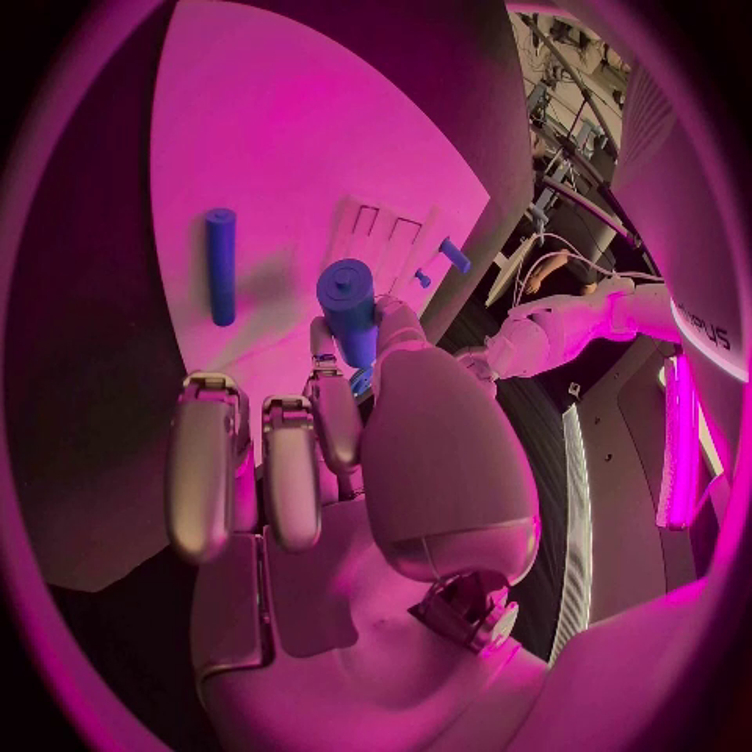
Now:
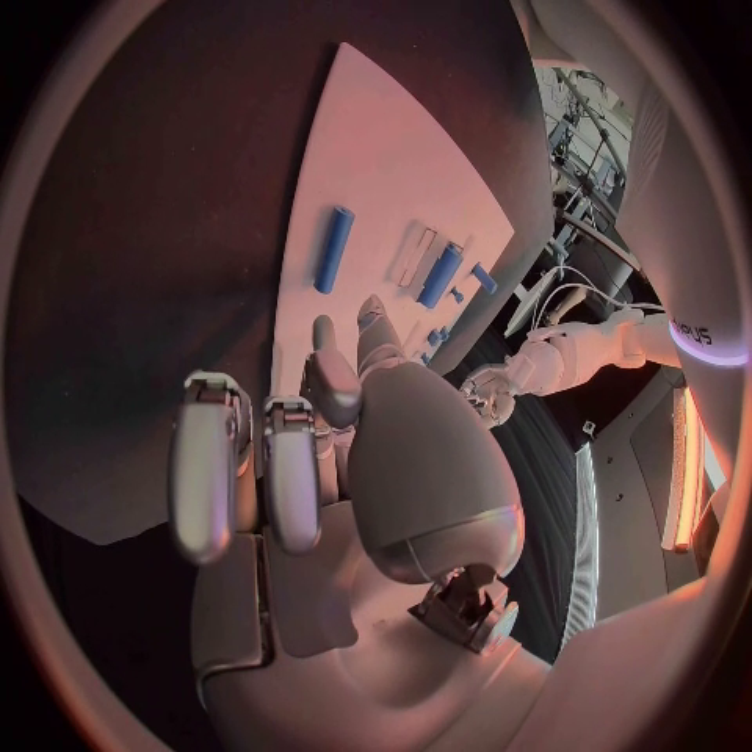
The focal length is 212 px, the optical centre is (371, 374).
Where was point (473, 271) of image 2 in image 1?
[441, 249]
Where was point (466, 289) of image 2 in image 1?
[433, 270]
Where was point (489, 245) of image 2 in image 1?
[459, 215]
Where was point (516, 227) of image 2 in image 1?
[491, 193]
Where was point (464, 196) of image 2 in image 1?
[418, 157]
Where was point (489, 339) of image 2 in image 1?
[469, 309]
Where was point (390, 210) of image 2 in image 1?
[303, 191]
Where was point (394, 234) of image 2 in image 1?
[316, 221]
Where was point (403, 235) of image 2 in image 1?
[331, 220]
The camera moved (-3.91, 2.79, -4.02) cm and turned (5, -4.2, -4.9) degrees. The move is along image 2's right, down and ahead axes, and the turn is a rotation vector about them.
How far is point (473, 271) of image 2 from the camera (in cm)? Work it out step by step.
Match in image 1: (441, 249)
Lens distortion: too large to triangulate
Depth ≈ 29.0 cm
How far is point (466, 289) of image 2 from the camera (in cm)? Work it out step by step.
Match in image 1: (433, 270)
Lens distortion: too large to triangulate
Depth ≈ 33.3 cm
